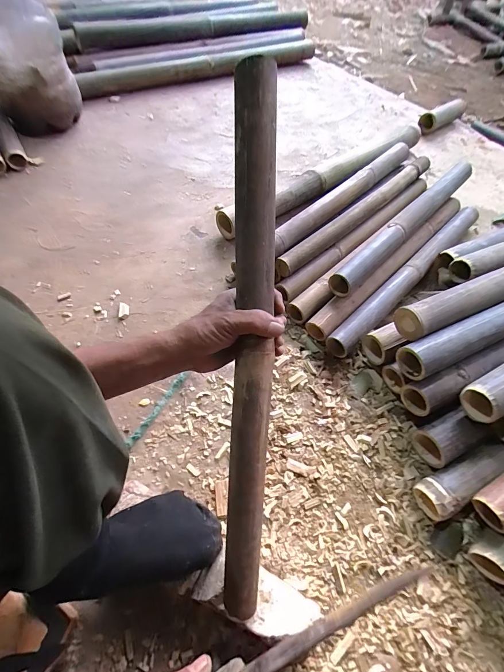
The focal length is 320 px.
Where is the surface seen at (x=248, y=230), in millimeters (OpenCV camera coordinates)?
(-4, -124, 378)

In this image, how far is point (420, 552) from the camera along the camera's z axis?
1.671ft

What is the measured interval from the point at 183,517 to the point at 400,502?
36.2 centimetres

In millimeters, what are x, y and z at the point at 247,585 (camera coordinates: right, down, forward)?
(-6, 307, 397)

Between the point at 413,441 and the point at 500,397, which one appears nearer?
the point at 500,397

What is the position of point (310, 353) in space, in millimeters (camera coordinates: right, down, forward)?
(124, 37, 687)

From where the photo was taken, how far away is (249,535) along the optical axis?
38.7cm

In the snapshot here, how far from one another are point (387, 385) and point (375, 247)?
0.317 meters

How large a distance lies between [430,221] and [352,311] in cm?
38.2

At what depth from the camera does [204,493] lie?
0.544 meters

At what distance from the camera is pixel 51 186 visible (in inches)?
35.54

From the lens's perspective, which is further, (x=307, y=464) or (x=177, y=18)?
(x=177, y=18)

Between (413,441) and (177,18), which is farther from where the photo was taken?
(177,18)

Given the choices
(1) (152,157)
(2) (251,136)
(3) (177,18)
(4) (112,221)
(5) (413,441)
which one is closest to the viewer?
(2) (251,136)

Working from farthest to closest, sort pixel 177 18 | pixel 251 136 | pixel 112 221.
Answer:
pixel 177 18 > pixel 112 221 > pixel 251 136

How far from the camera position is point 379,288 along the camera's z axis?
2.452ft

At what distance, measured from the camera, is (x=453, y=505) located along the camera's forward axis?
49.9 cm

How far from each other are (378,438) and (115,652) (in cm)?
50.9

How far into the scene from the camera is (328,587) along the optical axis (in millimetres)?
483

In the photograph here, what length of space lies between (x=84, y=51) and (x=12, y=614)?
4.884 feet

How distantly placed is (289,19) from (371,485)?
2000mm

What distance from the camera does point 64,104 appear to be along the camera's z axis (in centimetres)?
96.4

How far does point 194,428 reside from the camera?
59.8 cm
